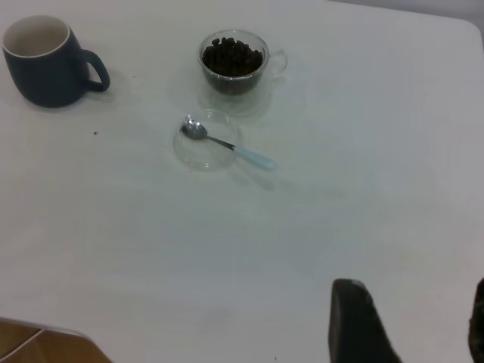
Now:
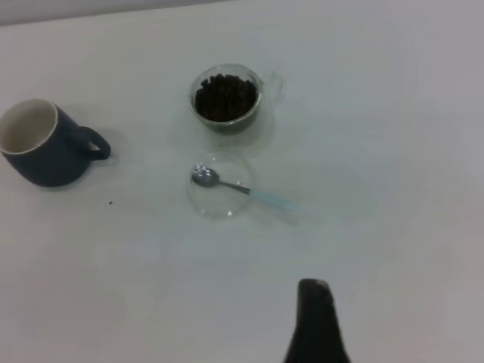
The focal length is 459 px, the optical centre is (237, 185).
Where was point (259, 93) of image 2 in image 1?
[264, 62]
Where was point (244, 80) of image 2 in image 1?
[253, 50]
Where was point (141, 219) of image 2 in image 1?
[123, 154]
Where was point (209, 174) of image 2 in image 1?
[198, 127]
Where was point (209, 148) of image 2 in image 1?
[204, 107]
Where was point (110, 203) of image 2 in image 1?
[95, 133]
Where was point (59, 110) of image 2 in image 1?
[71, 32]
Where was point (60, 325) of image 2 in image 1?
[18, 232]
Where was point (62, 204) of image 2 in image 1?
[48, 124]
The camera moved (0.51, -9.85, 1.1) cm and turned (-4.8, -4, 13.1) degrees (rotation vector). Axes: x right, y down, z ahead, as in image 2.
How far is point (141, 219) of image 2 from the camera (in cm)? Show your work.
Same point in image 1: (123, 154)
Lens distortion: small
With the camera's turn undone = (123, 154) rotated by (4.8, 4, -13.1) degrees = (147, 139)
Parallax in y = 139 - 219 = -80 px
Pixels from centre = 139 - 185 = -46 px
Depth = (focal length * move down - pixels from centre * move ahead) / parallax = (459 * (-9.85) - (-46) * 1.1) / (-80) = (-4521.15 - (-50.6)) / (-80) = -4470.55 / (-80) = 55.9 cm
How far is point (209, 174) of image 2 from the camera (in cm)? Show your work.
Same point in image 1: (198, 127)
Lens distortion: small
With the camera's turn undone = (198, 127) rotated by (4.8, 4, -13.1) degrees = (213, 95)
Parallax in y = 95 - 174 = -79 px
Pixels from centre = 95 - 185 = -90 px
Depth = (focal length * move down - pixels from centre * move ahead) / parallax = (459 * (-9.85) - (-90) * 1.1) / (-79) = (-4521.15 - (-99)) / (-79) = -4422.15 / (-79) = 56.0 cm
